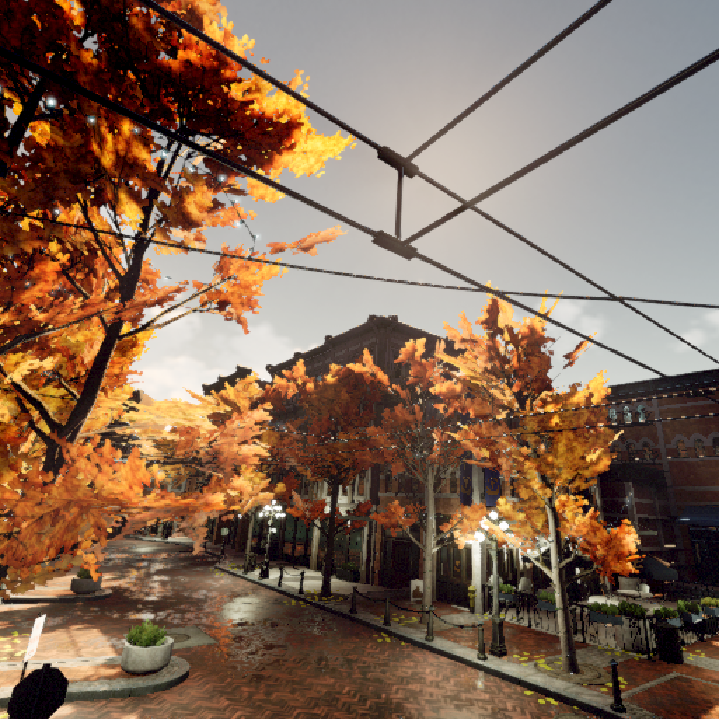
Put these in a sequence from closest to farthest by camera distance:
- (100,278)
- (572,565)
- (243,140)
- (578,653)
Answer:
1. (243,140)
2. (100,278)
3. (578,653)
4. (572,565)

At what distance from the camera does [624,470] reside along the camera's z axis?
25.3m

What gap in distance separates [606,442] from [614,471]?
16880 mm

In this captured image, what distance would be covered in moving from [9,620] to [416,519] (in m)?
13.5

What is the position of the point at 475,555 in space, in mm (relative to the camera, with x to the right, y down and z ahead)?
(4750, 7835, 18392)

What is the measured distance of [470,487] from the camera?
1889 cm

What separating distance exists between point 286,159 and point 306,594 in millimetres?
18960

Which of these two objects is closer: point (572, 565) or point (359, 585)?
point (572, 565)

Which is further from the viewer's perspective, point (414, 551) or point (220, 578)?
point (220, 578)

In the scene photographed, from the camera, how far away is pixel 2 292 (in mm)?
5512

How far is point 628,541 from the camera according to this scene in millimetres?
10642

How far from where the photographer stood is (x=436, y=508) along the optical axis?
20.9 m

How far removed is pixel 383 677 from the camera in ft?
37.0

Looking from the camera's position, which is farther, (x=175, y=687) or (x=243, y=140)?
(x=175, y=687)

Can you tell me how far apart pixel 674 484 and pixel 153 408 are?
3109cm

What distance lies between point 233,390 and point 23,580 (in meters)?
23.1

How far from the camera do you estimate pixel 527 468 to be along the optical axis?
38.4 ft

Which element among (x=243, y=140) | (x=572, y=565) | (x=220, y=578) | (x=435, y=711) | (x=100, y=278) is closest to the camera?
(x=243, y=140)

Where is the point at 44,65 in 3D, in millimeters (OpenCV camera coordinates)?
(-3235, -3047, 4635)

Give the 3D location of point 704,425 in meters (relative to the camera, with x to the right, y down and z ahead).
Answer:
(21.17, 3.98, 26.52)

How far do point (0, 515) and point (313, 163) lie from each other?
6.75 meters

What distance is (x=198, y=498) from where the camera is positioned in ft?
16.0

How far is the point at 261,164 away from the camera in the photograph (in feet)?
18.6
